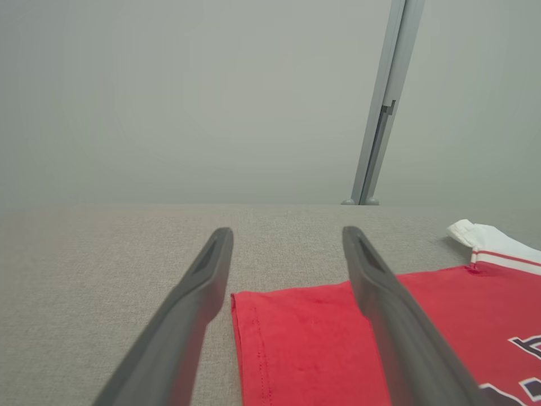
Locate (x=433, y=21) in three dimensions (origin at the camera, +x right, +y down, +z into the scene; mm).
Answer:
(347, -387, 547)

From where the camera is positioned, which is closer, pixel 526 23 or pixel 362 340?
pixel 362 340

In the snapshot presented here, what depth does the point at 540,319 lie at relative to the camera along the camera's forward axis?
230 millimetres

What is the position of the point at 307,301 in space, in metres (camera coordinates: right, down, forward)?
(0.032, 0.086, 0.242)

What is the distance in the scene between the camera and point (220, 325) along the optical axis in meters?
0.226

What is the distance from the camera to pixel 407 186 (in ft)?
2.447

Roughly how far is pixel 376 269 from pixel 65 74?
68.3 cm

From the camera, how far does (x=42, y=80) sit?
544 mm

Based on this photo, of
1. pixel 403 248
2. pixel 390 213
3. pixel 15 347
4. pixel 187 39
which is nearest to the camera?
pixel 15 347

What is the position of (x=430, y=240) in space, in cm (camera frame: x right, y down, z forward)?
(20.4, 4.9, 34.2)

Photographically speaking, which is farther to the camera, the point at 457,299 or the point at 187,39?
the point at 187,39

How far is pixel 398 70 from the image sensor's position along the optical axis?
1.953 ft

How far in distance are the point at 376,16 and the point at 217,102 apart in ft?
1.205

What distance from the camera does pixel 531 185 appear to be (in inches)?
29.68

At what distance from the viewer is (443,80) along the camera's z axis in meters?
0.607

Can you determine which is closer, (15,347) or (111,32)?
(15,347)

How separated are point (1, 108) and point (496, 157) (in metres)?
1.172

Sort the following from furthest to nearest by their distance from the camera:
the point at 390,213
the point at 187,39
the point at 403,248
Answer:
the point at 187,39 → the point at 390,213 → the point at 403,248

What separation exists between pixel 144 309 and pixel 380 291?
0.223 m

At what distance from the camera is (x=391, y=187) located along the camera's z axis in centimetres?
74.4

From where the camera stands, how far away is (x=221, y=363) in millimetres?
200

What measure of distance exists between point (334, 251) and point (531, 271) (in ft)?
0.706

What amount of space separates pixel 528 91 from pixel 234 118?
729mm
